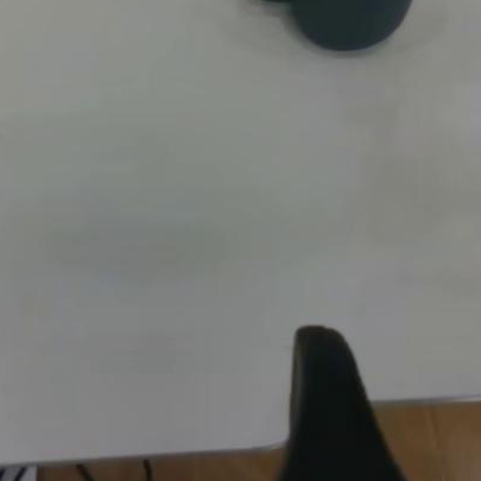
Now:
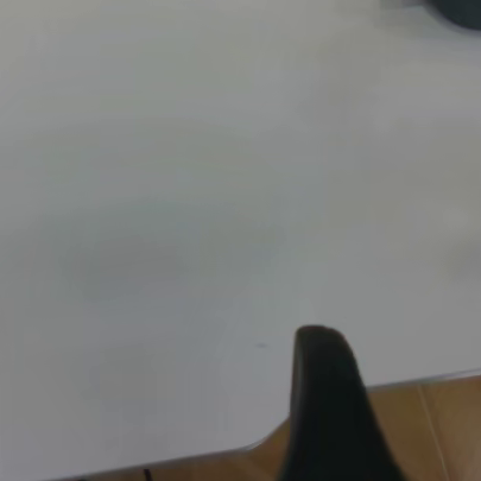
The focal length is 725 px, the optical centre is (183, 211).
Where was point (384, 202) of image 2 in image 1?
[422, 218]
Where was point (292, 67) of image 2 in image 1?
[341, 75]
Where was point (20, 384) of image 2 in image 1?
[45, 363]
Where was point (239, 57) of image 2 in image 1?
[288, 61]
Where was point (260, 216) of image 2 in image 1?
[296, 221]
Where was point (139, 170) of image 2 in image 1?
[179, 164]
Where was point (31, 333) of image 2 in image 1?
[60, 314]
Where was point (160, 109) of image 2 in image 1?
[205, 105]
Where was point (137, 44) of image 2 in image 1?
[187, 39]
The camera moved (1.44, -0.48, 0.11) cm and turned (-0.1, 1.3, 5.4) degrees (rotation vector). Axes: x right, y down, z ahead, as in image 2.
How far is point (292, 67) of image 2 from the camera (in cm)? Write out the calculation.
In image 1: (341, 75)
Lens distortion: small
Corrected for the turn = (341, 75) rotated by (0.1, -1.3, -5.4) degrees = (310, 61)
Parallax in x = 310 - 292 = 18 px
Pixels from centre = 310 - 183 = 127 px
Depth = (focal length × move right - pixels from centre × move ahead) / parallax = (725 × 1.44 - 127 × 0.11) / 18 = (1044 - 13.97) / 18 = 1030.03 / 18 = 57.2 cm
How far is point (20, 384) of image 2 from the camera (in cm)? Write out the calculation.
In image 1: (45, 363)
Lens distortion: small
Corrected for the turn = (45, 363) rotated by (0.1, -1.3, -5.4) degrees = (43, 375)
Parallax in x = 43 - 20 = 23 px
Pixels from centre = 43 - 183 = -140 px
Depth = (focal length × move right - pixels from centre × move ahead) / parallax = (725 × 1.44 - (-140) × 0.11) / 23 = (1044 - (-15.4)) / 23 = 1059.4 / 23 = 46.1 cm
